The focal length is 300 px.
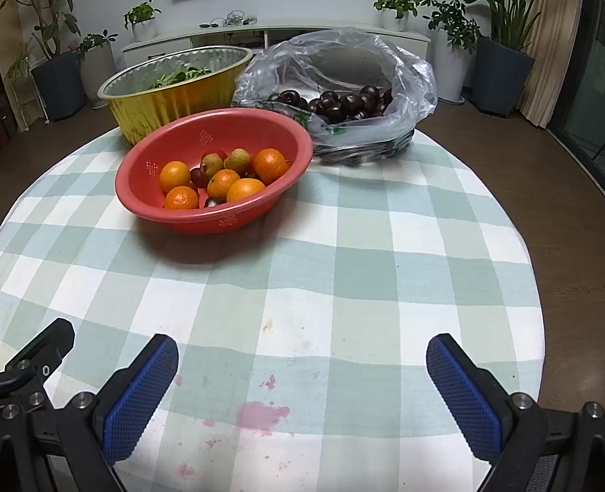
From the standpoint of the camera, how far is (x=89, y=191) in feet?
1.062

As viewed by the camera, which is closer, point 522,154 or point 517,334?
point 517,334

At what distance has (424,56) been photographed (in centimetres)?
150.1

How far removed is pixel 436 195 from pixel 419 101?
10.9 centimetres

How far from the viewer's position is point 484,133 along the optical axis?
1493 mm

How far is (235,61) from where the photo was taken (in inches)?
16.85

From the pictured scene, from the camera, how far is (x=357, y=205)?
0.304 metres

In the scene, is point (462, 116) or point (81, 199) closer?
point (81, 199)

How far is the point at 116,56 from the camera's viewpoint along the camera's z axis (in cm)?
159.4

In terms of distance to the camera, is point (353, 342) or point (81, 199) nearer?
point (353, 342)

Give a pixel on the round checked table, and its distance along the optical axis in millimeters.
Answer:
[350, 283], 241 millimeters

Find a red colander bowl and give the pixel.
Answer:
[137, 184]

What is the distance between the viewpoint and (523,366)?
0.184 meters

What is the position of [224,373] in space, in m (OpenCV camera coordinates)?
(-0.053, 0.087, 0.190)

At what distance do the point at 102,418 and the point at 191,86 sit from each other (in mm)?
361

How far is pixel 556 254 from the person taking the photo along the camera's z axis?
2.924ft

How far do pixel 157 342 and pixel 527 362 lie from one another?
0.262 metres

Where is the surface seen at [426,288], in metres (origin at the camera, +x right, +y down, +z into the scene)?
(0.104, 0.035, 0.238)

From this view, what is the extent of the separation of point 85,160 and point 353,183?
1.340ft
